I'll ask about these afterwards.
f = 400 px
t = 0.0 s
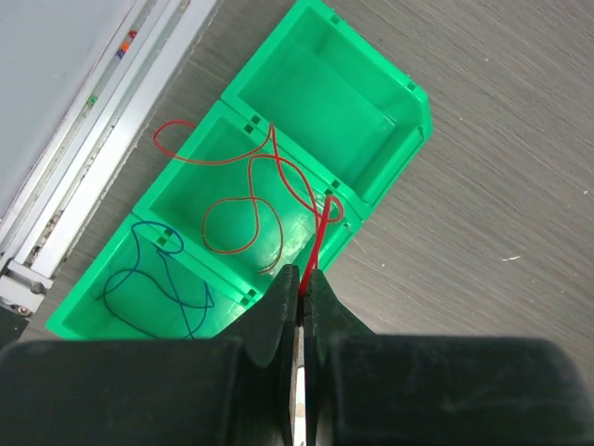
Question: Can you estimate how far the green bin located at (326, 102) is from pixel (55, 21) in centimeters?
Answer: 25.4

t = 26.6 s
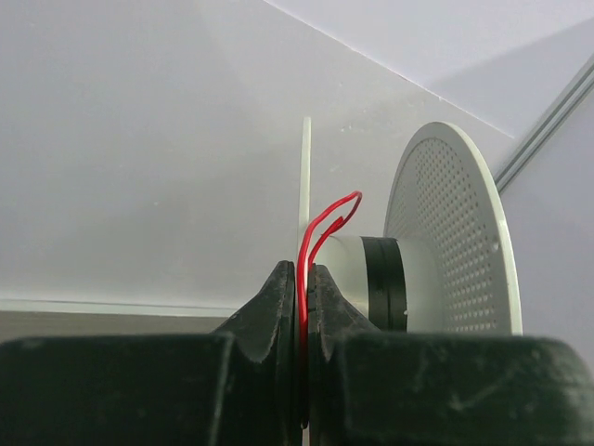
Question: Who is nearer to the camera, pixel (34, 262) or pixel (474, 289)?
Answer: pixel (474, 289)

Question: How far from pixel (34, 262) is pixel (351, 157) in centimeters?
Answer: 56.9

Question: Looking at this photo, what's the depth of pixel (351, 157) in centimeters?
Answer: 74.9

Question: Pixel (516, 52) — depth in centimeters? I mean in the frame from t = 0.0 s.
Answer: 45.0

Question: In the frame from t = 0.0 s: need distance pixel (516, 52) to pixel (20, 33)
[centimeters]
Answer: 48.7

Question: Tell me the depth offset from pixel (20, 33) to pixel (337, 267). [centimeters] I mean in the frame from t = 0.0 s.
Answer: 13.3

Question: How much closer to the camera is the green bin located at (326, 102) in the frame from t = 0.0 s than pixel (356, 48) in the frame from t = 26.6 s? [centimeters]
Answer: 19.0

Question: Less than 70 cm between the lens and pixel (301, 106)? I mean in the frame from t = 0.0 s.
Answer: Yep

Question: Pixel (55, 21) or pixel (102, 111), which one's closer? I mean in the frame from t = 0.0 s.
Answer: pixel (55, 21)

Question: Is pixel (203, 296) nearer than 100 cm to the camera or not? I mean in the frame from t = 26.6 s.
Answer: Yep

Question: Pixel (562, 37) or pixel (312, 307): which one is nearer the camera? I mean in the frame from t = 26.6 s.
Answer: pixel (312, 307)

